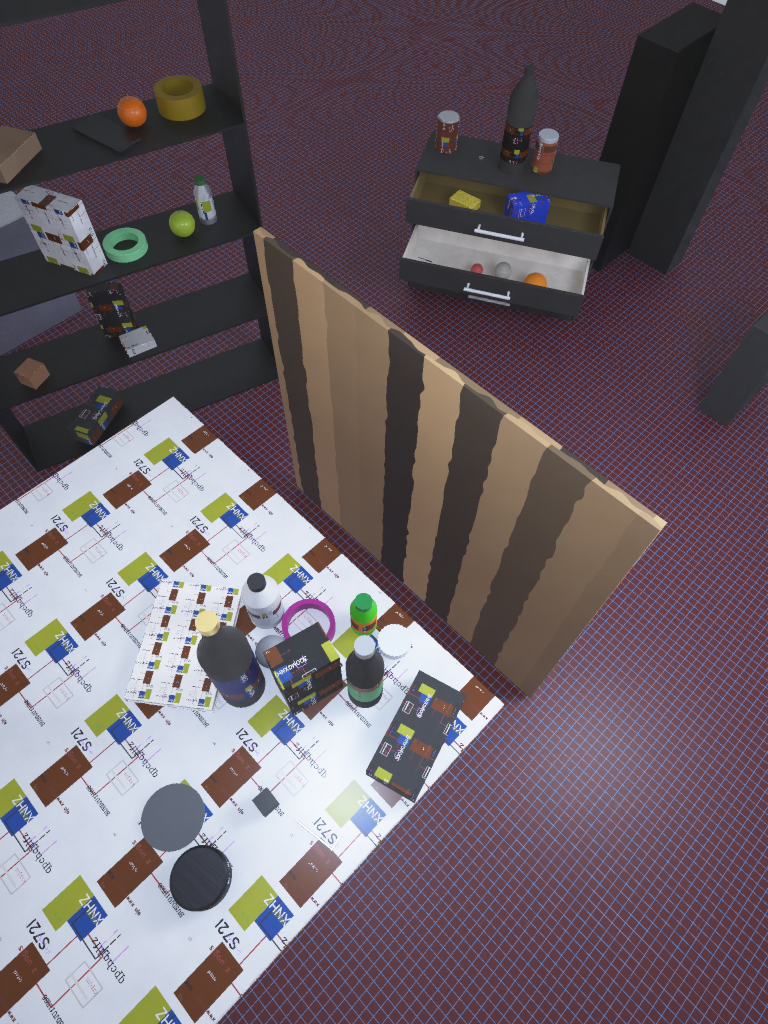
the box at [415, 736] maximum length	185 millimetres
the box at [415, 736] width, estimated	88 millimetres
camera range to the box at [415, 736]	1066 millimetres
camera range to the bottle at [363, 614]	1123 millimetres
